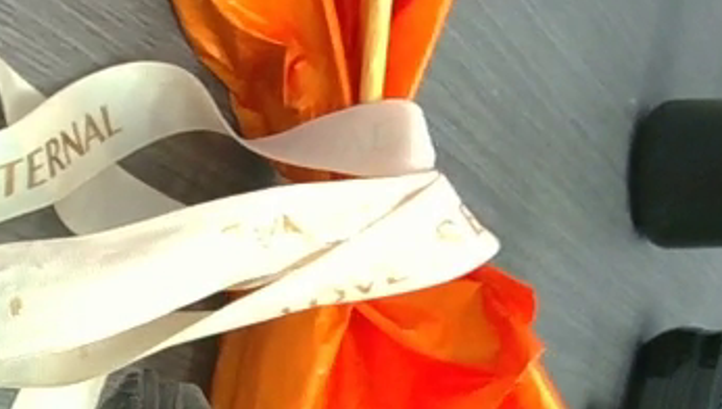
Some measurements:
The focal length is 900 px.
**Question:** Where along the depth axis is the point at column 59, row 147, counting from the camera? (Unit: mm)
**Answer:** ~221 mm

**Question:** Where along the depth axis is the point at column 664, row 305, counting from the camera? (Unit: mm)
**Answer:** ~714 mm

**Question:** Where along the depth axis is the point at column 698, row 21, counting from the camera? (Unit: mm)
**Answer:** ~769 mm

